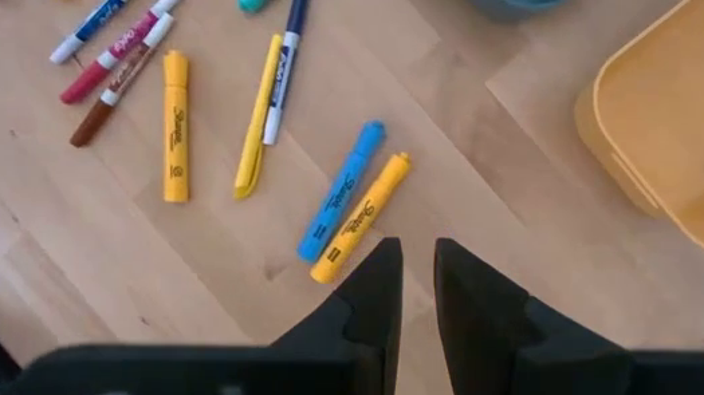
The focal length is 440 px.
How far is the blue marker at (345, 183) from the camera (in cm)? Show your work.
Actual size ≈ 12.3 cm
Opposite edges: (304, 260), (380, 121)
Size in pixels = √((380 - 304)² + (260 - 121)²) = 158 px
Depth = focal length × actual size / size in pixels = 440 × 12.3 / 158 = 34.3 cm
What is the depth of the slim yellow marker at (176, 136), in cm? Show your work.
Actual size ≈ 11.9 cm
Opposite edges: (176, 51), (176, 201)
Size in pixels = 201 - 51 = 150 px
Depth = focal length × actual size / size in pixels = 440 × 11.9 / 150 = 34.9 cm
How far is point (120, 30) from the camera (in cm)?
35.9
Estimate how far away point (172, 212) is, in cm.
36.4
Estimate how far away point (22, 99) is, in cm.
37.2
